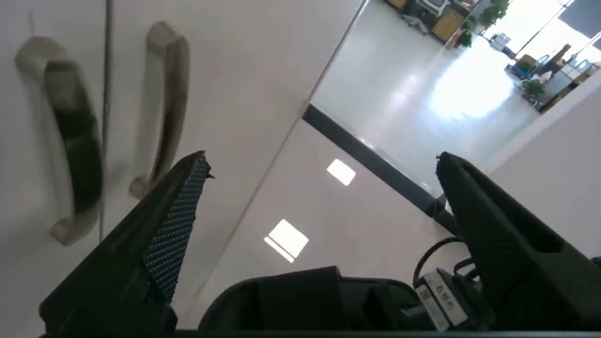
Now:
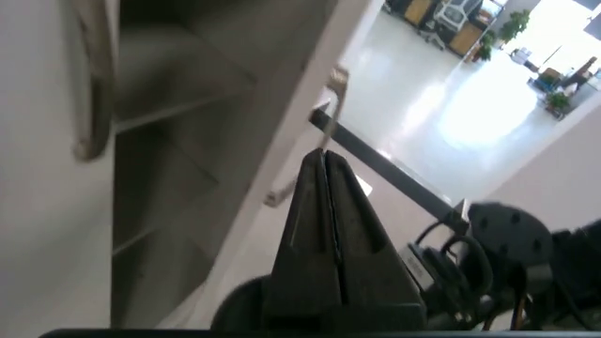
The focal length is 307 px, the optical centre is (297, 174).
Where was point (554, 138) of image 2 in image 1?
[536, 132]
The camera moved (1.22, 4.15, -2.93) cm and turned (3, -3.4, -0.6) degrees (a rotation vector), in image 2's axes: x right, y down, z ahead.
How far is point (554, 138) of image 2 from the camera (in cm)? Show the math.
Match in image 1: (536, 132)
Lens distortion: too large to triangulate
Estimated depth ≈ 106.9 cm
